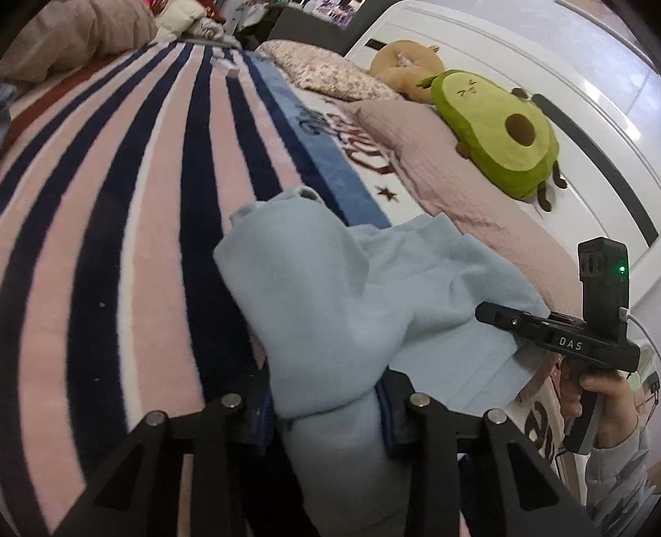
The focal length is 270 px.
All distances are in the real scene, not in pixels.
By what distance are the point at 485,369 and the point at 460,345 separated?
0.091ft

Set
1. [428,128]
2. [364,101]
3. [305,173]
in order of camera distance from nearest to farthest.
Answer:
[305,173]
[428,128]
[364,101]

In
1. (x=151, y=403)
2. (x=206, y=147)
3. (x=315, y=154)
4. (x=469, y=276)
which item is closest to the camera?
(x=151, y=403)

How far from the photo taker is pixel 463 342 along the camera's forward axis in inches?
6.86

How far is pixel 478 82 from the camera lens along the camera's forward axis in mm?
452

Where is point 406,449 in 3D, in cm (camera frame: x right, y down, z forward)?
(2.4, 5.5, 6.5)

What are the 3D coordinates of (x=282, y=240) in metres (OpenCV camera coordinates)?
(-0.020, -0.011, 0.106)

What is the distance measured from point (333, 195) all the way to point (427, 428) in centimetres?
25.7

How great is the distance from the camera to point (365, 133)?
50.5 cm

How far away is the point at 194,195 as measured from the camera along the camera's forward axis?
187 mm

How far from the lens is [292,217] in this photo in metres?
0.111

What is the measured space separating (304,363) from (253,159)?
0.792 feet

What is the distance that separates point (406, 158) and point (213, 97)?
0.343 meters

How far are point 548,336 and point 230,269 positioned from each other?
0.216 metres

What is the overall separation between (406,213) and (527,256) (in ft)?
0.613

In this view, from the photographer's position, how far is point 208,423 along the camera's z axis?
6.2 cm

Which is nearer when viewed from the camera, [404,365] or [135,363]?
[135,363]

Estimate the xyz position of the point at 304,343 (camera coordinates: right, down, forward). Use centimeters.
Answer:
(-0.9, 2.7, 9.1)

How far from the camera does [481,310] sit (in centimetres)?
20.0

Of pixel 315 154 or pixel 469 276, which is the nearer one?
pixel 469 276

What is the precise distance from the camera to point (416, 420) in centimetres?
7.0

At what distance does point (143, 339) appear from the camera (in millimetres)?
106

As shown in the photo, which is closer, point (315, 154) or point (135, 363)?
point (135, 363)
